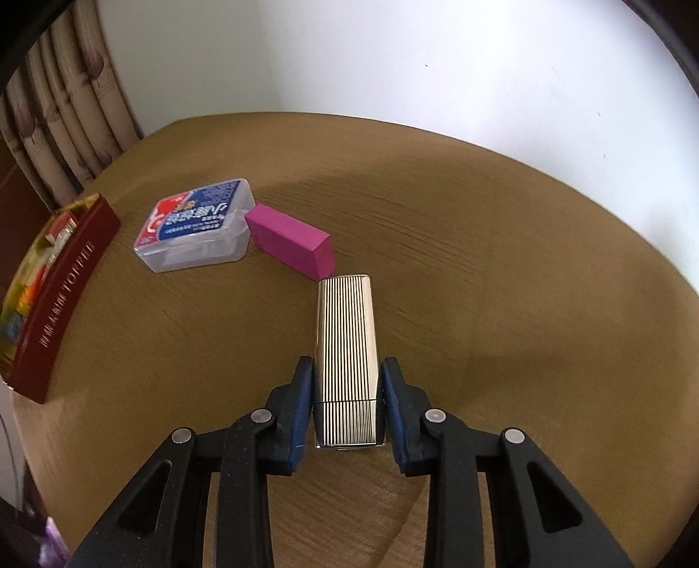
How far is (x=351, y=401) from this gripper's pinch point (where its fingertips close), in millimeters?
27

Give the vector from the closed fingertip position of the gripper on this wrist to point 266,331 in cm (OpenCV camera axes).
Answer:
(-4.8, -1.7, 2.5)

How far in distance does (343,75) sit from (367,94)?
43 mm

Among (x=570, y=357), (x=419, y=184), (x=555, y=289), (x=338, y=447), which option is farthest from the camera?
(x=419, y=184)

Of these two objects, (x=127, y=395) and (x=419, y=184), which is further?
(x=419, y=184)

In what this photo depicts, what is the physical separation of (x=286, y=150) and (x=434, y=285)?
0.235m

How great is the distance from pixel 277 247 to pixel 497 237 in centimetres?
16.5

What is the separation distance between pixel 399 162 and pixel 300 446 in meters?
0.258

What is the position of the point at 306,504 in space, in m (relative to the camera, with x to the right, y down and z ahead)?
(-0.019, 0.102, 0.103)

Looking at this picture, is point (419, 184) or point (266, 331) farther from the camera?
point (419, 184)

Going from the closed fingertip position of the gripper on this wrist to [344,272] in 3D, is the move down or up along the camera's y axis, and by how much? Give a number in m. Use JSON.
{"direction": "up", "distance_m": 0.054}

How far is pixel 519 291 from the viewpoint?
0.157 metres

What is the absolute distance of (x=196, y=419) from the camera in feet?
0.416

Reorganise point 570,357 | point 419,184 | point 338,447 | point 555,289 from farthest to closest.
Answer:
point 419,184 → point 555,289 → point 570,357 → point 338,447

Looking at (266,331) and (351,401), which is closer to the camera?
(351,401)

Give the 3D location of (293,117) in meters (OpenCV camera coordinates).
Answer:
(-0.080, -0.279, 0.340)

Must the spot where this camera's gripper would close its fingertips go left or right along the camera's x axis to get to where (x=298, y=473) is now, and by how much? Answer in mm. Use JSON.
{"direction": "left", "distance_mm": 25}

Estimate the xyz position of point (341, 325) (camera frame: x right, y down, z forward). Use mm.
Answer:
(-2, 12, 121)

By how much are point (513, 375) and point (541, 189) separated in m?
0.220

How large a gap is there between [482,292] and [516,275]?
0.117 feet

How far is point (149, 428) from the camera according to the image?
4.80 inches

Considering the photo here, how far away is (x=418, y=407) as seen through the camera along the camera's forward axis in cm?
8.4

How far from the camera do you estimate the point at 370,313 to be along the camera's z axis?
12.4cm

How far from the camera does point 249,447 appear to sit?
0.206 ft

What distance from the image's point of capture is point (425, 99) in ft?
0.815

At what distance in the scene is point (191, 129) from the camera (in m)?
0.399

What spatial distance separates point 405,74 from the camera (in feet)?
0.759
